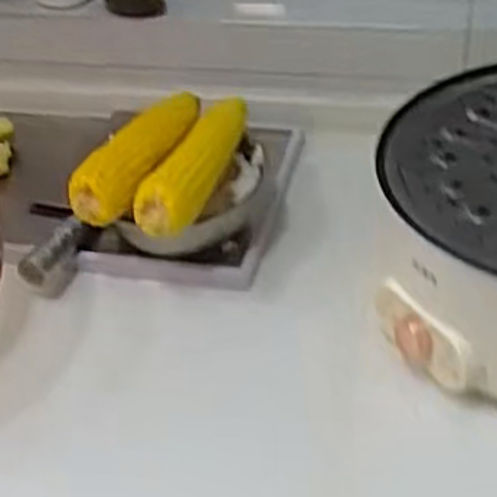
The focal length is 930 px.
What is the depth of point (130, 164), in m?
0.842
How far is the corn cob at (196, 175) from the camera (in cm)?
84.4
